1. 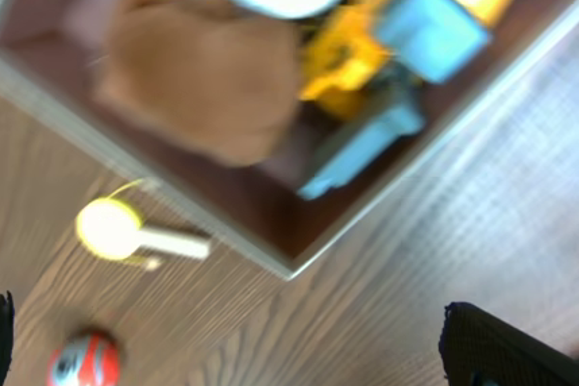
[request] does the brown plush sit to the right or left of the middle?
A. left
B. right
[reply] A
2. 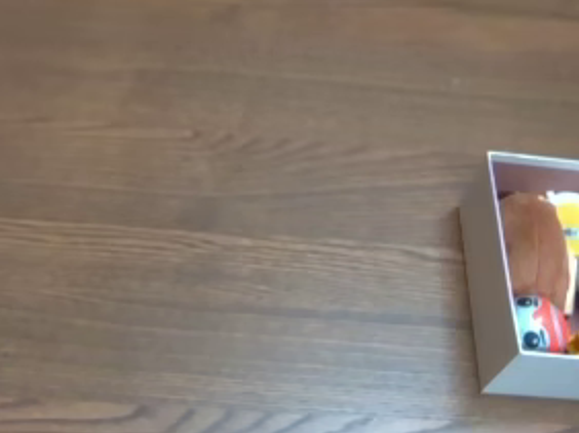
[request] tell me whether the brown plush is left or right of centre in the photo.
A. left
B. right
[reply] B
